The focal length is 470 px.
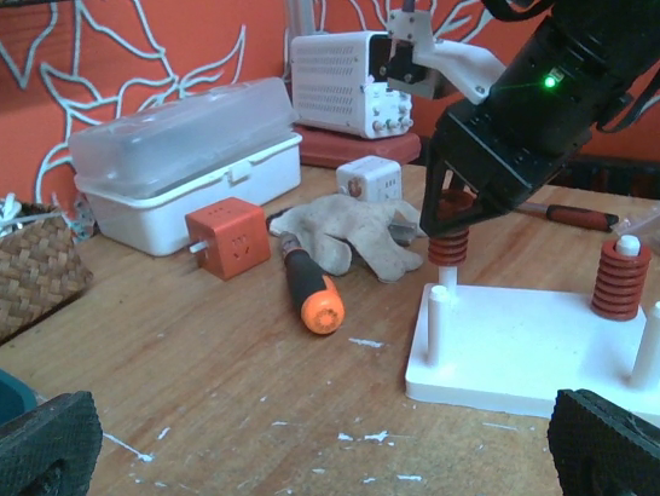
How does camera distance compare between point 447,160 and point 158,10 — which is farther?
point 158,10

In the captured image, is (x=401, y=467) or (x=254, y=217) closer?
(x=401, y=467)

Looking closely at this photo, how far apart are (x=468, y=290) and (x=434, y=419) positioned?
12.7cm

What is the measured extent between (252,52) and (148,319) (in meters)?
0.533

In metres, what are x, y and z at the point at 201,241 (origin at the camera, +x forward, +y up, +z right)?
(0.469, 0.007, -0.129)

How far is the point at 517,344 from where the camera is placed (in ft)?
1.075

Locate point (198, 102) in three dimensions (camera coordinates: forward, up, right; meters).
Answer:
(0.564, 0.176, -0.158)

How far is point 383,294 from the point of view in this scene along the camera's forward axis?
0.423 metres

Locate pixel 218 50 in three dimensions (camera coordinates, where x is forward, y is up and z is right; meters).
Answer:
(0.731, 0.309, -0.175)

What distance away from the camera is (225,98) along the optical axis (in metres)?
0.557

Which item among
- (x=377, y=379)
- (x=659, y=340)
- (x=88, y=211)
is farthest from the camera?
(x=88, y=211)

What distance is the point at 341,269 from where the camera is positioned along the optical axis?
448 millimetres

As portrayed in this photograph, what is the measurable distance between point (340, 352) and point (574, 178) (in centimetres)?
46.5

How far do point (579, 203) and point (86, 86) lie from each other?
24.53 inches

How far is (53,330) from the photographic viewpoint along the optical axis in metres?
0.418

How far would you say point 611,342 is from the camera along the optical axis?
0.319m

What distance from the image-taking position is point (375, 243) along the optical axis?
17.65 inches

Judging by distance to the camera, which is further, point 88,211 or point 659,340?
point 88,211

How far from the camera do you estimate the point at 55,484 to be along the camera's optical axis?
0.082m

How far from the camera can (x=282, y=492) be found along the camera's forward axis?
261 mm

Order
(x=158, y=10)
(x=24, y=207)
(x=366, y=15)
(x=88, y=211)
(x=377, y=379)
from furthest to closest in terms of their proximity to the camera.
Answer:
(x=366, y=15) → (x=158, y=10) → (x=88, y=211) → (x=24, y=207) → (x=377, y=379)

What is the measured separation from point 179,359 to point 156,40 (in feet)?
1.597

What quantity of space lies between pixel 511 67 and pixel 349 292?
0.240 meters
